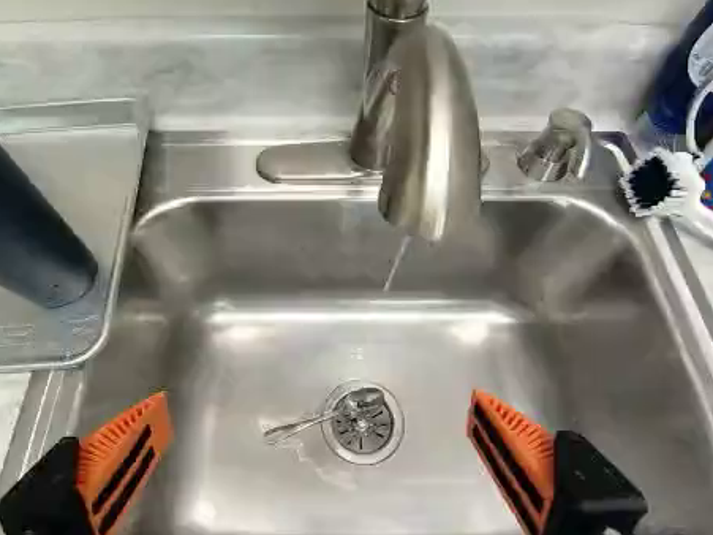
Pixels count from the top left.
Distance between the faucet located at column 427, row 132 and the sink located at column 271, row 512 please -> ~0.460 m
I need to know which of the faucet located at column 427, row 132 and pixel column 377, row 349 is farther from the camera. -> Pixel column 377, row 349
Distance of the metal utensil located at column 304, row 428 from the lens? -> ~0.492 m
How far does the camera sit from the sink located at column 271, row 512? -> ~0.431 m
